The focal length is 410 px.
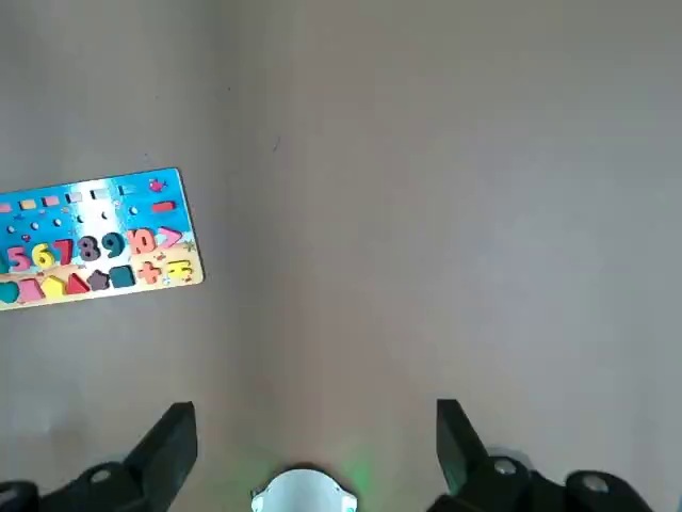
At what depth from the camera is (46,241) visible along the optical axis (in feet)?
2.044

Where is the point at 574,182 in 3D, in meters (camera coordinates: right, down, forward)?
(0.340, -0.110, 0.600)

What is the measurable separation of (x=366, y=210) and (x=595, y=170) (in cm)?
33.8

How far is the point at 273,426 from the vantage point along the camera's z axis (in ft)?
2.316

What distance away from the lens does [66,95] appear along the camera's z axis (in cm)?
57.7

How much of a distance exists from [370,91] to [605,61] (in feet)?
1.062

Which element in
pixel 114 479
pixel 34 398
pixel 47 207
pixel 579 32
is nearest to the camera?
pixel 114 479

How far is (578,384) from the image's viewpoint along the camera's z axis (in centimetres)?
68.0

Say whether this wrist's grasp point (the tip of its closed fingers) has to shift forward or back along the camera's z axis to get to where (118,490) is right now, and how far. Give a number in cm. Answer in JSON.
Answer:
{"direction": "back", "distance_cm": 6.5}

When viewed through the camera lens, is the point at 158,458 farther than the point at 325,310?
No

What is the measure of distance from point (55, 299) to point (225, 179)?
1.102 feet

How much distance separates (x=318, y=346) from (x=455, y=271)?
248mm

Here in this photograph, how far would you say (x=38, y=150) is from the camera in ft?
1.955

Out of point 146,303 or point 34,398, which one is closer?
point 146,303

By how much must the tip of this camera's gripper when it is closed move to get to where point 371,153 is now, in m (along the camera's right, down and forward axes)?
(0.050, -0.205, 0.439)

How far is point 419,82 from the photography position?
570mm

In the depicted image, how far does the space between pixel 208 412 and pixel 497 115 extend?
25.78 inches

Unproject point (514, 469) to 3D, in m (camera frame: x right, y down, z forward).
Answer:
(0.039, 0.048, 0.094)

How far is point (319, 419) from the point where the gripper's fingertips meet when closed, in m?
0.590

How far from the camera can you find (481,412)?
2.282 ft

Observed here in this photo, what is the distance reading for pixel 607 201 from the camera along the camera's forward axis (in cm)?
60.6

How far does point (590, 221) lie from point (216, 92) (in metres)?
0.577

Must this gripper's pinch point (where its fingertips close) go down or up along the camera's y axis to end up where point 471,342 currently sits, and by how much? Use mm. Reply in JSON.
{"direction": "down", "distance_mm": 83}

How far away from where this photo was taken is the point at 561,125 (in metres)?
0.581

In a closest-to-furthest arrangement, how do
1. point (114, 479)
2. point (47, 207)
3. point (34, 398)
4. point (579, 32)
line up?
point (114, 479) → point (579, 32) → point (47, 207) → point (34, 398)

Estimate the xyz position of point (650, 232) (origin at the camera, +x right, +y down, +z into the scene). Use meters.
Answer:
(0.464, -0.039, 0.616)
